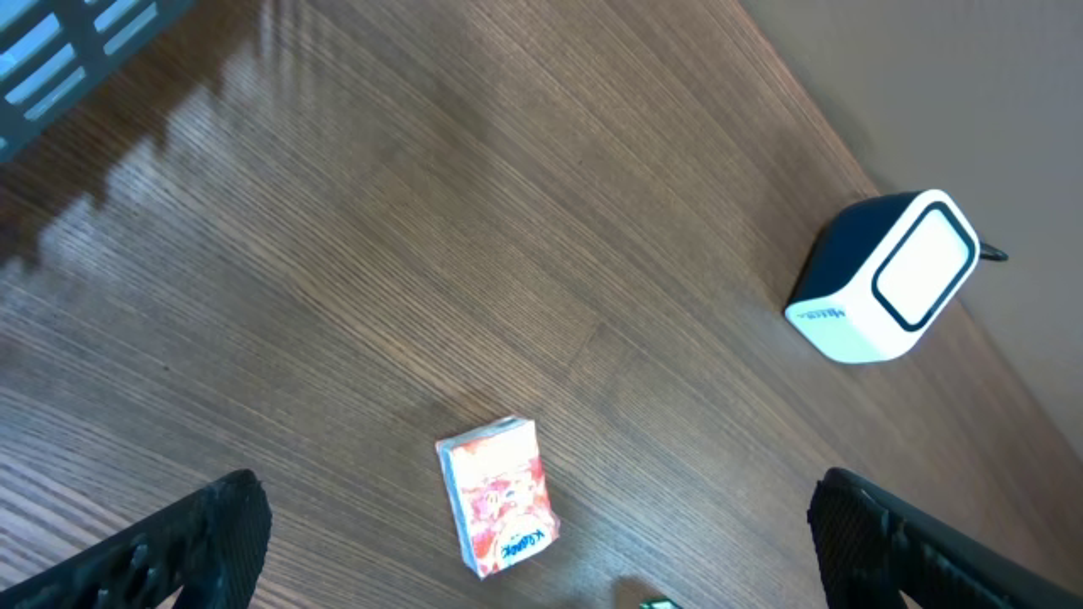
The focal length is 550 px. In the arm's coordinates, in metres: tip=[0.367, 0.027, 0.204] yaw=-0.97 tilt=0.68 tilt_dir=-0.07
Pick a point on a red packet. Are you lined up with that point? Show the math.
Red packet: pixel (491, 459)
Spot straight below the gripper: (352, 390)
Offset right in the picture ≈ 0.068 m
Offset up in the picture ≈ -0.036 m
Picture right, in the arm's axes = (cos(yaw), sin(yaw)) = (cos(-0.97), sin(-0.97)) = (0.565, -0.825)
Picture up, in the arm's axes = (-sin(yaw), cos(yaw)) = (0.825, 0.565)
Move = offset right · picture right + offset up · picture up = 0.068 · (0.565, -0.825) + (-0.036) · (0.825, 0.565) = (0.009, -0.076) m
New position = tip + move = (0.367, 0.027) + (0.009, -0.076) = (0.376, -0.049) m
Distance to move = √(0.009² + (-0.076)²) = 0.077 m
Lined up (within 0.02 m)? 0.077 ≥ 0.02, so no
